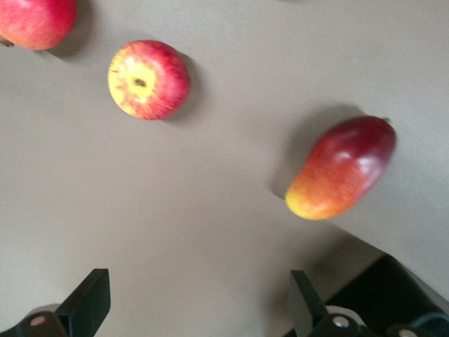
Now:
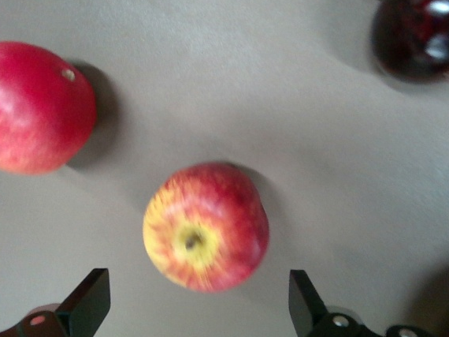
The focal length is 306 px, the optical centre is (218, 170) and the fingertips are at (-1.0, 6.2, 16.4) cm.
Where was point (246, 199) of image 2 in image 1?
[171, 55]
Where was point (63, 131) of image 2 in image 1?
[55, 12]
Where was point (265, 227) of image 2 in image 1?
[186, 76]
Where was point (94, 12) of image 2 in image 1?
out of view
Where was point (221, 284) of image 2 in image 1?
[157, 109]
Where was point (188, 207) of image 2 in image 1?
[136, 58]
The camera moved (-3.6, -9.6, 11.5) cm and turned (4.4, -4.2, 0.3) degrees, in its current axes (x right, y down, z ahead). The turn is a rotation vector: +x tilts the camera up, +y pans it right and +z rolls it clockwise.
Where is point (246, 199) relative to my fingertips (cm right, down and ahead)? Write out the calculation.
In image 1: (171, 55)
Lens distortion: small
Corrected for the turn = (171, 55) rotated by (-4.4, 4.2, -0.3) degrees = (194, 82)
Parallax in y = 82 − 199 = -117 px
Pixels from centre = 82 − 170 = -88 px
Depth = (focal length × move down − pixels from centre × move ahead) ÷ parallax = (306 × (-9.6) − (-88) × 11.5) ÷ (-117) = (-2937.6 − (-1012)) ÷ (-117) = -1925.6 ÷ (-117) = 16.5 cm
Right of the camera = (x − centre x) × depth ÷ focal length = (246 − 218) × 16.5 ÷ 306 = 1.5 cm
Down from the camera = (y − centre y) × depth ÷ focal length = (199 − 170) × 16.5 ÷ 306 = 1.6 cm
Offset = (right, down, depth) − fingertips = (1.5, 1.6, 16.5) − (-1.0, 6.2, 16.4) = (2.5, -4.6, 0.1) cm
Between the fingers? no
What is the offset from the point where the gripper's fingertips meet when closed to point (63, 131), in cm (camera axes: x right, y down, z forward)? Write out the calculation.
In image 1: (55, 12)
Lens distortion: small
Corrected for the turn = (55, 12) rotated by (-4.4, 4.2, -0.3) degrees = (87, 46)
Parallax in y = 46 − 131 = -85 px
Pixels from centre = 46 − 170 = -124 px
Depth = (focal length × move down − pixels from centre × move ahead) ÷ parallax = (306 × (-9.6) − (-124) × 11.5) ÷ (-85) = (-2937.6 − (-1426)) ÷ (-85) = -1511.6 ÷ (-85) = 17.8 cm
Right of the camera = (x − centre x) × depth ÷ focal length = (63 − 218) × 17.8 ÷ 306 = -9.0 cm
Down from the camera = (y − centre y) × depth ÷ focal length = (131 − 170) × 17.8 ÷ 306 = -2.3 cm
Offset = (right, down, depth) − fingertips = (-9.0, -2.3, 17.8) − (-1.0, 6.2, 16.4) = (-8.0, -8.5, 1.4) cm
Between the fingers? no
